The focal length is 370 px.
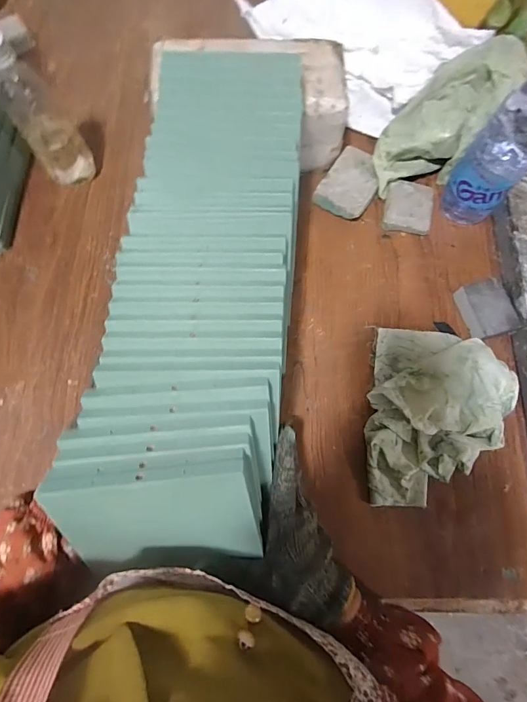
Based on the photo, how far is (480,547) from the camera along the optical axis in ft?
1.256

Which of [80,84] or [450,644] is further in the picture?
[450,644]

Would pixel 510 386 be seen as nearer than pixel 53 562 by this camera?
No

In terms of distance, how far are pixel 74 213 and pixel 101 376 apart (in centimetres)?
31.3

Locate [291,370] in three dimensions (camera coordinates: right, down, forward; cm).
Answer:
(3.3, 2.5, 44.2)

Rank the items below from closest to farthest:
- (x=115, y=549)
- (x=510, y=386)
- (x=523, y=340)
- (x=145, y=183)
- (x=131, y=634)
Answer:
(x=131, y=634)
(x=115, y=549)
(x=145, y=183)
(x=510, y=386)
(x=523, y=340)

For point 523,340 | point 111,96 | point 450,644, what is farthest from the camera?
point 450,644

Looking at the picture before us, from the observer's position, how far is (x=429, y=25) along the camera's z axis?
0.549 metres

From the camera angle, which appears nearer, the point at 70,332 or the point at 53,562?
the point at 53,562

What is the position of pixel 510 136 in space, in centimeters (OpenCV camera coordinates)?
(25.0, -21.5, 38.3)

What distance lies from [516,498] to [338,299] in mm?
301

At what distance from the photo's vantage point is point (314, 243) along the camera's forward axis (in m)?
0.493

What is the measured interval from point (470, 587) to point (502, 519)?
0.259ft

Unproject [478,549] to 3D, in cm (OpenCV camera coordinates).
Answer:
(22.8, 21.1, 38.2)

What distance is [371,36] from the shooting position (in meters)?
0.550

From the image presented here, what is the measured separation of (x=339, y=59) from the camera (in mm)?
455

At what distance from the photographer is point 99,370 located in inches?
11.59

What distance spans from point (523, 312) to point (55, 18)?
0.794 meters

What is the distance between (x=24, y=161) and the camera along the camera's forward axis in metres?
0.505

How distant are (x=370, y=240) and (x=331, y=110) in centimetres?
15.7

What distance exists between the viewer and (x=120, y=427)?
0.282 meters

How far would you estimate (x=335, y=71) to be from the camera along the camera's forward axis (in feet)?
1.468

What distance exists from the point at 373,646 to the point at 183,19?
2.755 feet
